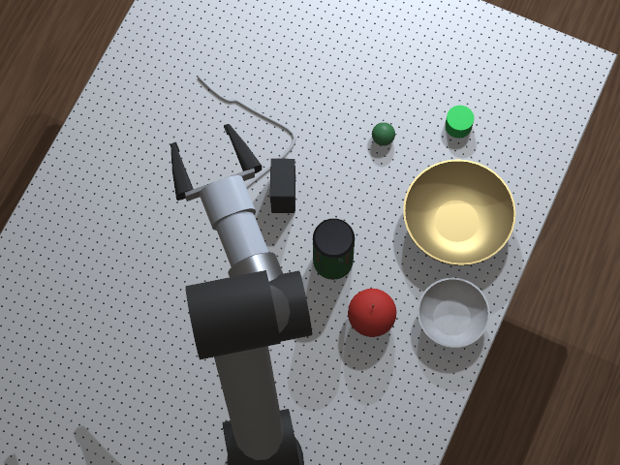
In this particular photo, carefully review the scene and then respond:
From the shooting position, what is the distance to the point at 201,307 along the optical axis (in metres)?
1.525

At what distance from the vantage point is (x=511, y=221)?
2145 millimetres

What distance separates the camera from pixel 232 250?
5.826 feet

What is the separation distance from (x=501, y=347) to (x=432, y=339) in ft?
2.737

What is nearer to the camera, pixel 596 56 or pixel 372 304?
pixel 372 304

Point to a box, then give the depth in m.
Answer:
[283, 185], 2.127 m

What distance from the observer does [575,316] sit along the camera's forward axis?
2.904 metres

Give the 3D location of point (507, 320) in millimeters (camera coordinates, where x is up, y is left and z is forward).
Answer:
(-194, -436, 2903)

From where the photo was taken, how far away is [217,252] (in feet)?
7.128

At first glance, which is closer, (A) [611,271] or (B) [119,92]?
(B) [119,92]

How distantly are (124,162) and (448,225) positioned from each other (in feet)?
1.824

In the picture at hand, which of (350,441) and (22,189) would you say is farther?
(22,189)

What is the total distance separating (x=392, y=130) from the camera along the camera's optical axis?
2206 mm

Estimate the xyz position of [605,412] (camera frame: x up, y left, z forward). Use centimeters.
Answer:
(-38.8, -63.8, 283.4)

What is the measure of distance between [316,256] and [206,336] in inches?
22.81

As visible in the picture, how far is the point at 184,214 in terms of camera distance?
7.202 feet

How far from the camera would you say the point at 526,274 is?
9.636 ft

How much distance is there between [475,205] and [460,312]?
0.187m
